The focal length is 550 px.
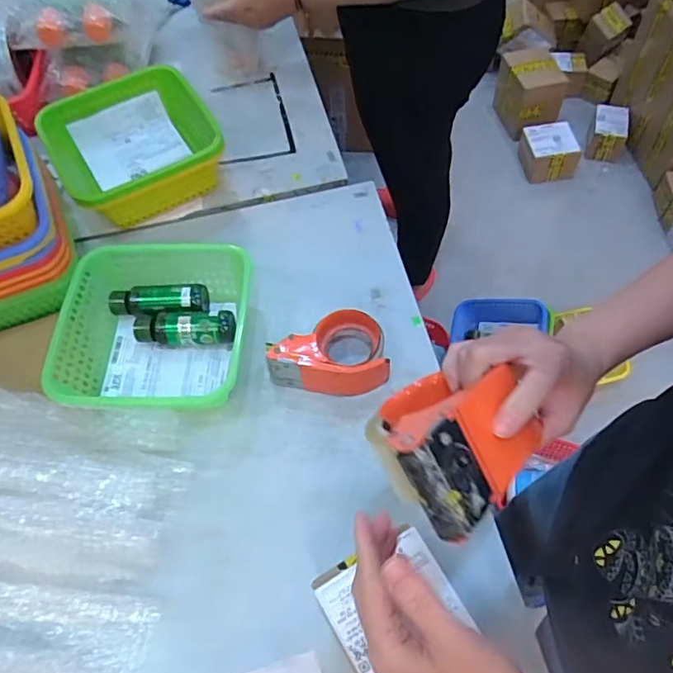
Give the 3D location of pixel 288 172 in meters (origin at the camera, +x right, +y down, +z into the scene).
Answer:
(-0.075, -0.260, 0.907)

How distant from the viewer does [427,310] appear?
1.72 m

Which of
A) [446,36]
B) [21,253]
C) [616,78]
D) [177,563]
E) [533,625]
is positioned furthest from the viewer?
[616,78]

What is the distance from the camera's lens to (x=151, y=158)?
91.3 centimetres

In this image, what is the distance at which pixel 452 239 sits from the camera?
1.74 m

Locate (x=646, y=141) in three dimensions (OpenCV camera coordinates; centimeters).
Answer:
(102.0, -63.9, 181.0)

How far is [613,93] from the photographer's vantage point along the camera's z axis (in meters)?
2.00

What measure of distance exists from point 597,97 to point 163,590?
2.16 m

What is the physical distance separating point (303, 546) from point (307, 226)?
46.0cm

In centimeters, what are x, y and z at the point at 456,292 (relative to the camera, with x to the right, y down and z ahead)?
(37.7, -13.6, 172.7)

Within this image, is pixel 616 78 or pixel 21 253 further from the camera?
pixel 616 78

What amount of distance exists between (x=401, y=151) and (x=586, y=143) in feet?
3.27

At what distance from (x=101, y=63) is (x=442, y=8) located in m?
0.56

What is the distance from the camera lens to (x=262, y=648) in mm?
555

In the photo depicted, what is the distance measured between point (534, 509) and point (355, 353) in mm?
292

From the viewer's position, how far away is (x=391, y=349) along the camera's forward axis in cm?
72.7

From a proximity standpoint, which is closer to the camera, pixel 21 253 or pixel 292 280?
pixel 21 253

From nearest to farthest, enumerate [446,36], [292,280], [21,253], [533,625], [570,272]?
[533,625] < [21,253] < [292,280] < [446,36] < [570,272]

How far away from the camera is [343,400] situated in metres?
0.69

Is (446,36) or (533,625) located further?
(446,36)

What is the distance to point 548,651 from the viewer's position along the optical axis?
1.705 feet

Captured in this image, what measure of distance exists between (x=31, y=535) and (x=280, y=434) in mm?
275

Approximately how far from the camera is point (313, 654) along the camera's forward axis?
546mm
